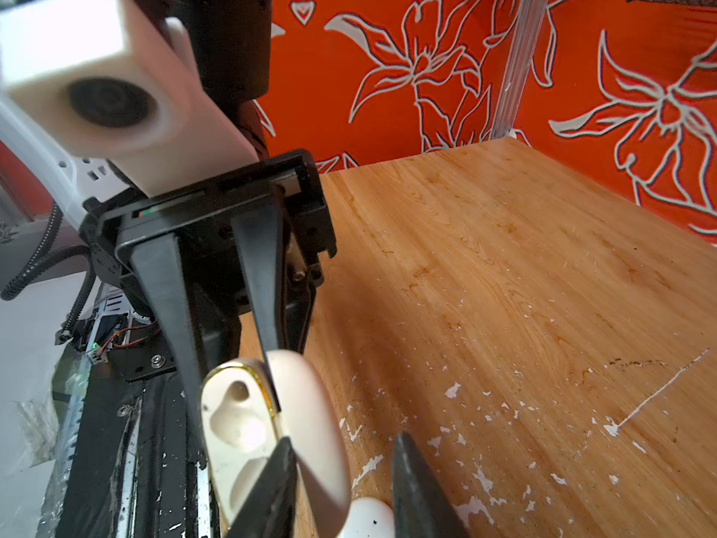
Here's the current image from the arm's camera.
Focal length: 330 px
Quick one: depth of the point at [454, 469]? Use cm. 29 centimeters
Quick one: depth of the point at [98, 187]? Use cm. 30 centimeters
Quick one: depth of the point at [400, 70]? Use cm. 68 centimeters
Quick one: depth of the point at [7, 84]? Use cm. 7 centimeters
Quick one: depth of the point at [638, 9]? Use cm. 55 centimeters
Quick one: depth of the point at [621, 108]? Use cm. 61 centimeters
